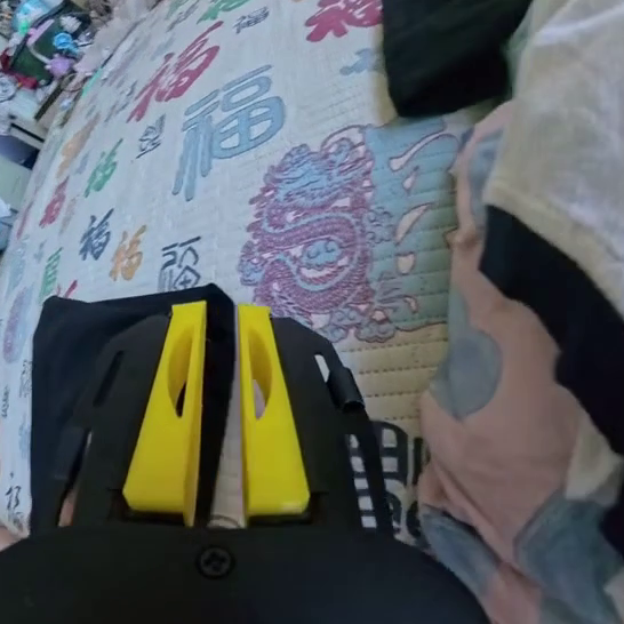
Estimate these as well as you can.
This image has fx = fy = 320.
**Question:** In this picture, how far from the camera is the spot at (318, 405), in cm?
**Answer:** 8.1 cm

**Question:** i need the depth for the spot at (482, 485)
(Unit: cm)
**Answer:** 8.7 cm

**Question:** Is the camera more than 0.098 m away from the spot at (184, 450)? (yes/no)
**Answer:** no

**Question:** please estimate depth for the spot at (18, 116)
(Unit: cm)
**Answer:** 90.2 cm

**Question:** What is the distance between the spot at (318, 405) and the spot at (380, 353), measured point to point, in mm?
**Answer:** 72 mm

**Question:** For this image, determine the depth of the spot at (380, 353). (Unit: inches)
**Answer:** 5.8 in

